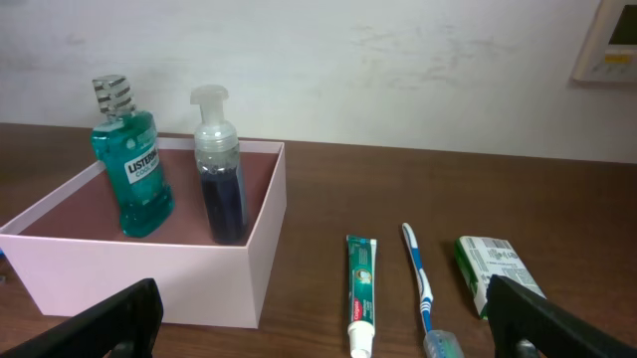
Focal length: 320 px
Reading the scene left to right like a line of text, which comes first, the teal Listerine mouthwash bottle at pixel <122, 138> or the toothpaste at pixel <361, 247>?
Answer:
the teal Listerine mouthwash bottle
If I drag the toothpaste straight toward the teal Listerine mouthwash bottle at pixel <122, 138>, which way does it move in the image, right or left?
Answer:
left
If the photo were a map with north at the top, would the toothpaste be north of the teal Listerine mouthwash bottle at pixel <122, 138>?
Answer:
no
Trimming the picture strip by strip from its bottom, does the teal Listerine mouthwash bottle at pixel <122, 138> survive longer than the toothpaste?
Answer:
yes
